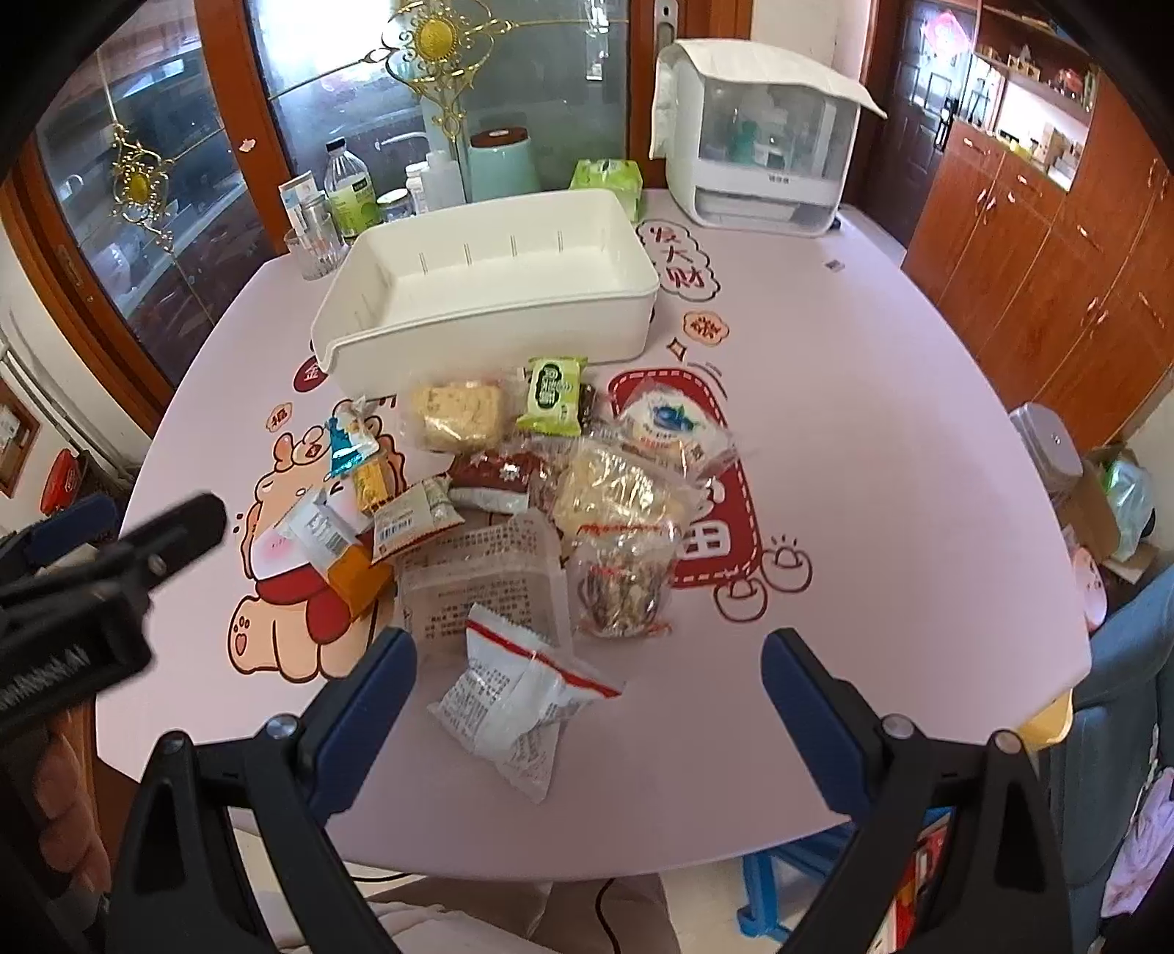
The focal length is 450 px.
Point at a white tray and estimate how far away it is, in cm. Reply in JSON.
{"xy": [483, 286], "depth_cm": 46.7}
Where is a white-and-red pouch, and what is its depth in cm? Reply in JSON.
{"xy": [519, 687], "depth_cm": 20.4}
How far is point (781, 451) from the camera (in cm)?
34.8
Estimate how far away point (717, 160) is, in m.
0.436
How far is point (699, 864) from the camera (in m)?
0.206
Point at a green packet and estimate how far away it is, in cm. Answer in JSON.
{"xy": [552, 392], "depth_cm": 33.6}
